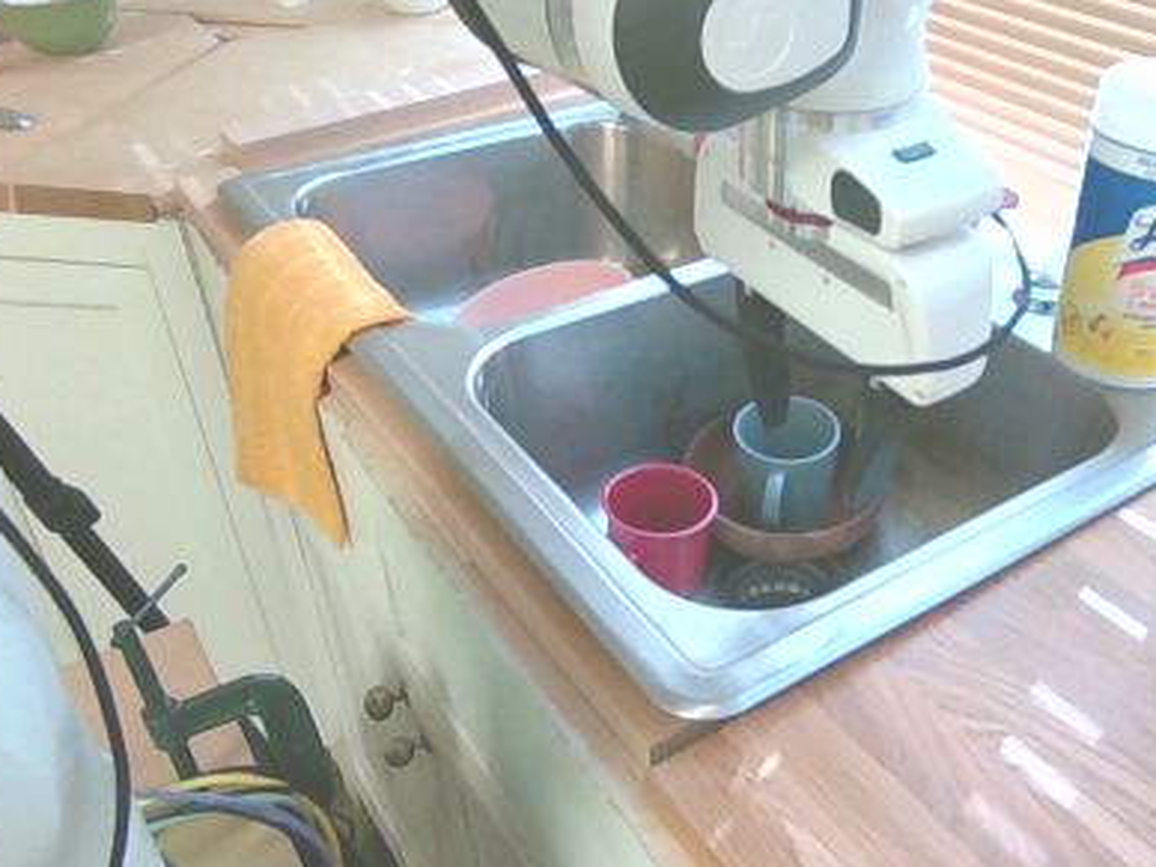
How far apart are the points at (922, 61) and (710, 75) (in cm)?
12.8
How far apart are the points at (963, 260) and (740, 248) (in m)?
0.15
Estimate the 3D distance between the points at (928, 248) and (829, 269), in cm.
6.8
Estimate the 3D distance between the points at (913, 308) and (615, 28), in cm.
17.5
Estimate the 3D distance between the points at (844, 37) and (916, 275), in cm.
10.3
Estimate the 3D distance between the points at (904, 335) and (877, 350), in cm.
2.4
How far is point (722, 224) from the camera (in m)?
0.63
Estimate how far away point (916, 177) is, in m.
0.50
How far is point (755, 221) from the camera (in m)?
0.60
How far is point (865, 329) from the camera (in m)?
0.55
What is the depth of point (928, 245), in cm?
50.6
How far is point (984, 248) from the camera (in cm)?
51.4
